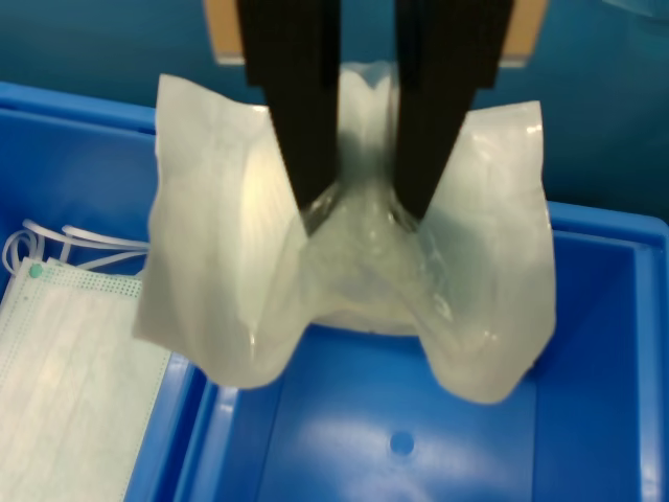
[request] Give the depth of the surface at (194, 392) relative to the camera. Give it in mm.
[reply] Roughly 208 mm.
[request] How far away does the bin near (397, 438) sit from the point where this was shot? Give it in mm.
[reply] Estimated at 322 mm.
[request] Depth to the surface at (45, 235), please. Give it in mm.
[reply] About 334 mm.
[request] For the log: distance between the bin near (397, 438) and the surface at (45, 235)? Give it in mm.
[reply] Around 206 mm, point to point.
[request] Quick one: depth of the surface at (6, 407)? Give it in mm.
[reply] That's 307 mm.
